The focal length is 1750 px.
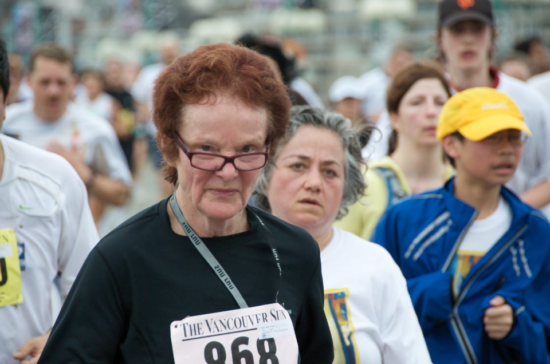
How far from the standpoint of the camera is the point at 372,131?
9805mm

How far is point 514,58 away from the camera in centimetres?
2325

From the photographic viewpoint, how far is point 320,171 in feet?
25.9

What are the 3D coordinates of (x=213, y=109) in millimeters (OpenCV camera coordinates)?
(-184, -218, 5270)

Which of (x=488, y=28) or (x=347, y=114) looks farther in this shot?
(x=347, y=114)

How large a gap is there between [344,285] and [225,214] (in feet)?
6.25

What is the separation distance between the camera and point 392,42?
143 feet

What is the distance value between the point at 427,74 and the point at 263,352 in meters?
6.66

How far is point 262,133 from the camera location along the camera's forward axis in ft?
17.9

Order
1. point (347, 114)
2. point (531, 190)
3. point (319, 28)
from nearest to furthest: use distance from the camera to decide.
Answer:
1. point (531, 190)
2. point (347, 114)
3. point (319, 28)

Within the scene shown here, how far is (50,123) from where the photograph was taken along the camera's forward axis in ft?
50.9

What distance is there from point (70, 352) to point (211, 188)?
689 mm

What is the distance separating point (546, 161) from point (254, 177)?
6682 millimetres

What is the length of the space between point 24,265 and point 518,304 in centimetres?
234

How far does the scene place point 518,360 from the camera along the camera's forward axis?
8.47 m

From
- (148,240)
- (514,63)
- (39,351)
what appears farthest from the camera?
(514,63)

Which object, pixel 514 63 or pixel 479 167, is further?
pixel 514 63

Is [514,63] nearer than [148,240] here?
No

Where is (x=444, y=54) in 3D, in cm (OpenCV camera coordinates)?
(124, -93, 1280)

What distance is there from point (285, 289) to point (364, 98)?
20.7 m

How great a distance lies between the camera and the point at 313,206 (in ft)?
25.3

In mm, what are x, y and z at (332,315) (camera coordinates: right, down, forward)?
(236, 548, 7176)

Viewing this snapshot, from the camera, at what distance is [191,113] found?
533cm
